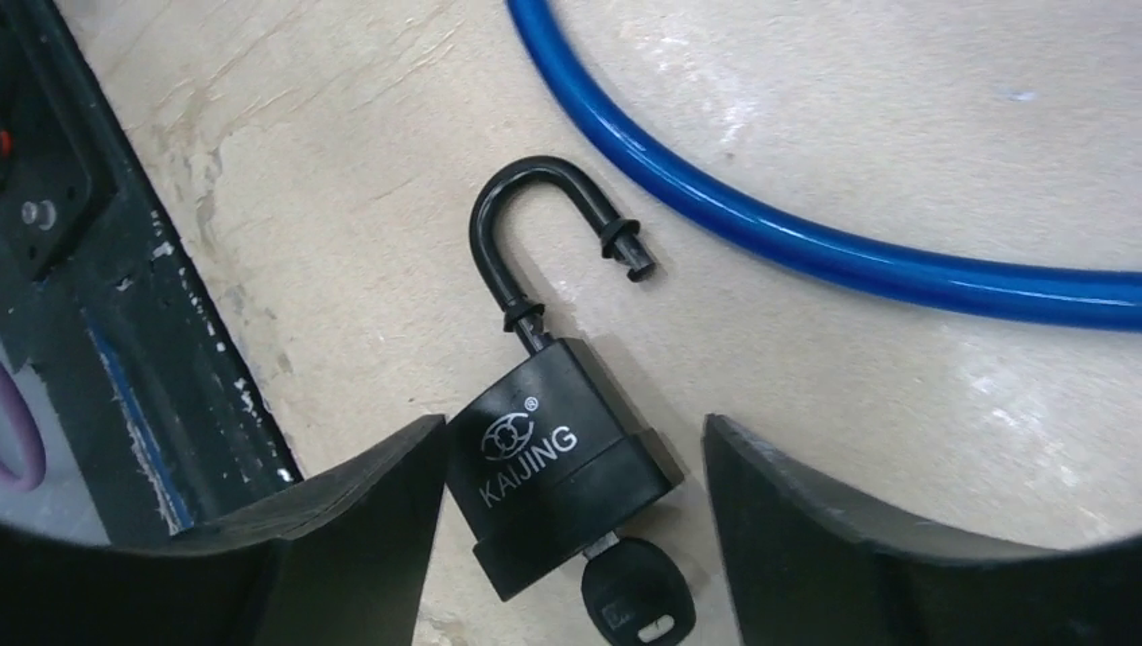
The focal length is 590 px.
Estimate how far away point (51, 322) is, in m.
0.271
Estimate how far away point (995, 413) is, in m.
0.128
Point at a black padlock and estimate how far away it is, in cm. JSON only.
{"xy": [560, 467], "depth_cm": 14.4}
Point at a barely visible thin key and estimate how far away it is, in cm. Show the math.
Location: (636, 591)
Endpoints: (582, 589), (688, 589)
Apparent size = 688 - 582 = 106 px
Physical size ~ 2.7 cm
Distance from the camera = focal length * physical size / apparent size = 590 * 2.7 / 106 = 15.0 cm
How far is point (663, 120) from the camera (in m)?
0.156
